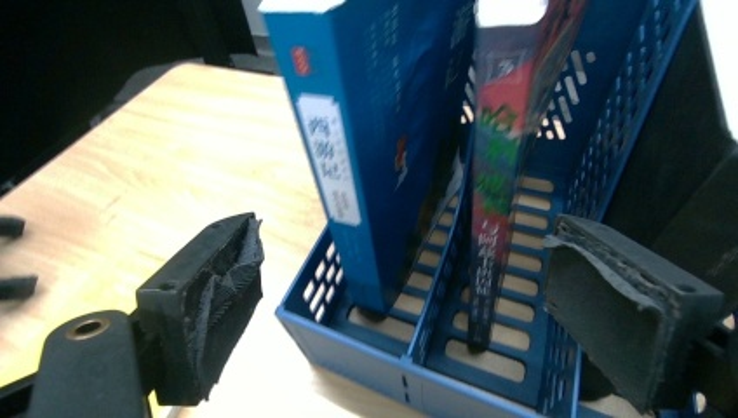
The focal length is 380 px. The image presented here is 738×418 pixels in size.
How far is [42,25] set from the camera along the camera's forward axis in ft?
3.962

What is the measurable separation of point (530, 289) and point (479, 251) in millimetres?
149

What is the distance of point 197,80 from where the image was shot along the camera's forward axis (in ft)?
1.942

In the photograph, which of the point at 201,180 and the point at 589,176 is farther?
the point at 201,180

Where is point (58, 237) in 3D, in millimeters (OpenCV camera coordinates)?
(-337, 32, 408)

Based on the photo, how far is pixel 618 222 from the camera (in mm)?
191

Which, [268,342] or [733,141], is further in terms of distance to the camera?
[268,342]

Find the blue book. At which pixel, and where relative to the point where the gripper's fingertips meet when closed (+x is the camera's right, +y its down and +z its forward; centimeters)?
[348, 131], offset (-1.7, -4.0, 5.2)

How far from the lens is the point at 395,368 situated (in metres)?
0.205

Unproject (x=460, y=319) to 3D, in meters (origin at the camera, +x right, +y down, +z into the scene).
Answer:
(0.074, 0.089, 0.302)

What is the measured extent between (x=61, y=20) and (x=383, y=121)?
5.162 feet

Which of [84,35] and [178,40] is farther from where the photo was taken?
[178,40]

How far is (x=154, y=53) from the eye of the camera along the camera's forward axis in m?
1.538

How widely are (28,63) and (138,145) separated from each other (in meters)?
1.144

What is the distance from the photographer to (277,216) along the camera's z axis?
0.395 metres

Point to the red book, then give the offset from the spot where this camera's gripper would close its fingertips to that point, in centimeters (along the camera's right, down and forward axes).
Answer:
(500,183), offset (4.5, -1.7, 4.2)

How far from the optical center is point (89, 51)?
1354 mm

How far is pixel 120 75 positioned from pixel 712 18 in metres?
1.795

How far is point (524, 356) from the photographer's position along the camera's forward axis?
0.908ft
